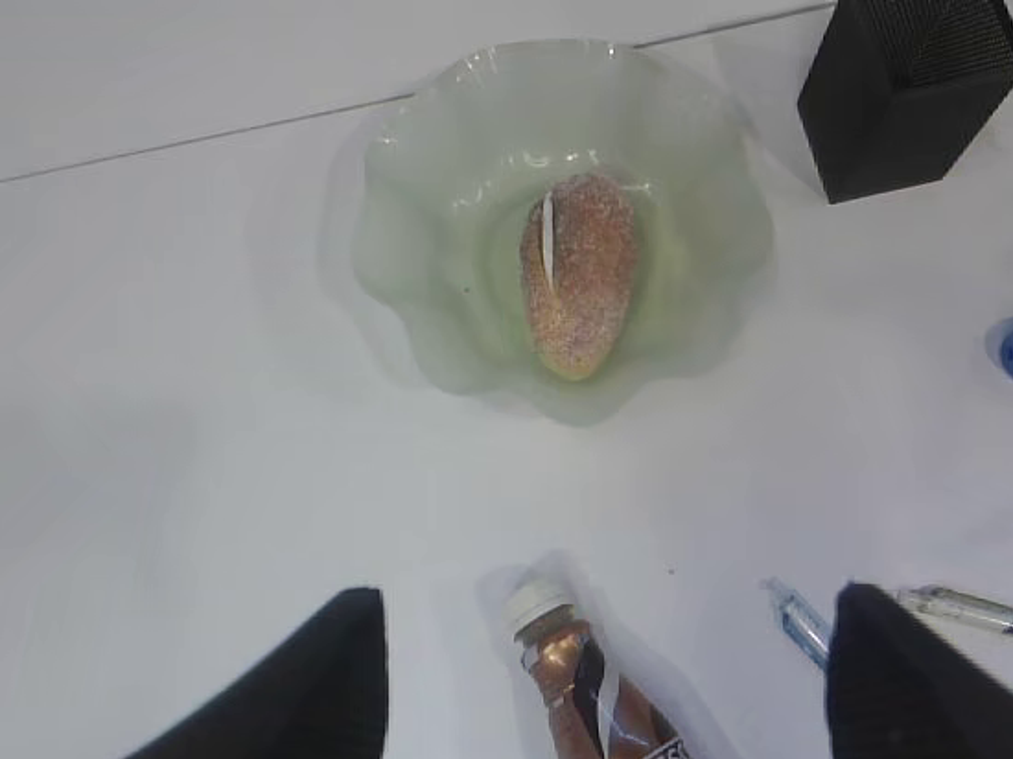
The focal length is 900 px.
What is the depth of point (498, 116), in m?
0.513
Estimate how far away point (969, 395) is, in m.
0.506
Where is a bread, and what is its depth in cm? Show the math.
Location: (579, 280)
Edge pixels: (572, 176), (587, 377)
Apparent span = sqrt((587 - 572)^2 + (377 - 176)^2) = 202 px
Actual span ≈ 10.7 cm
Distance from the camera = focal length * actual span / apparent span = 900 * 10.7 / 202 = 47.7 cm
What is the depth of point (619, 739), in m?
0.401
